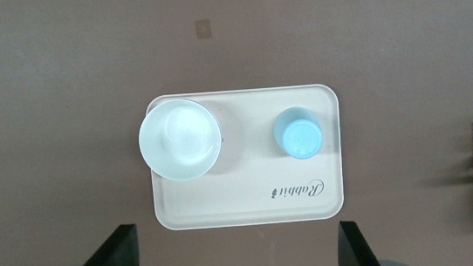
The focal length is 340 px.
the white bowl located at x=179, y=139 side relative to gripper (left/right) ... left
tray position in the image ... x=241, y=211
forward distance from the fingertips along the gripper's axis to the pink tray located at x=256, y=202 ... no pink tray visible
